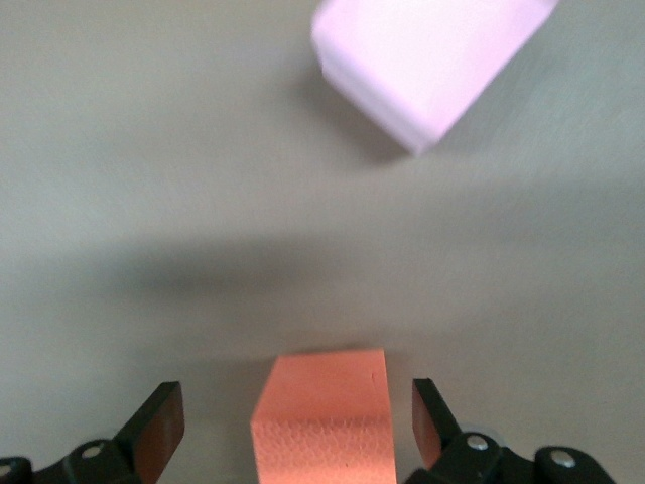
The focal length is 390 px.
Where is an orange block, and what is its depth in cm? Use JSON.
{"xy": [320, 422], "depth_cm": 15.6}
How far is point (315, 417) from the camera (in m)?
0.156
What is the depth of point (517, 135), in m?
0.197
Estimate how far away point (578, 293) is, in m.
0.205
